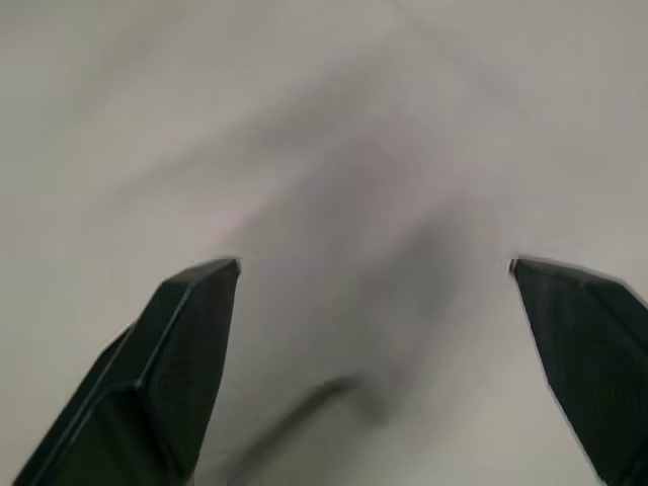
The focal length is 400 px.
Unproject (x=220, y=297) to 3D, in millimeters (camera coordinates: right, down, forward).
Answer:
(-21, 12, 86)

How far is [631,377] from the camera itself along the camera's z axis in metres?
0.063

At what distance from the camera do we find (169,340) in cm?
6.3

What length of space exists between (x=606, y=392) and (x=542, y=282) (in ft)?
0.086

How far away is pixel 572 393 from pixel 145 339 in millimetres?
78

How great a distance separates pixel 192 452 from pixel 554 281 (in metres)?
0.077

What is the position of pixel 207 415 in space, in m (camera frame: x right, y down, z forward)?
(-0.021, 0.033, 0.075)

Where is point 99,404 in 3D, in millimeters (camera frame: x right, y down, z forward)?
(-31, 23, 56)

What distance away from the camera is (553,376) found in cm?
8.2

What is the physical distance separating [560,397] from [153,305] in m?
0.080

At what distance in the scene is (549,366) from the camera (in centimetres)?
8.4

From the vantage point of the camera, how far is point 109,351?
6.2 centimetres

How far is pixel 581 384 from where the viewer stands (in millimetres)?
73

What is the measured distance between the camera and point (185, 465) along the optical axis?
67 mm

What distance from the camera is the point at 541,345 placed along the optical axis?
0.287 feet

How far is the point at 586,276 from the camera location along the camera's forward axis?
0.250 ft
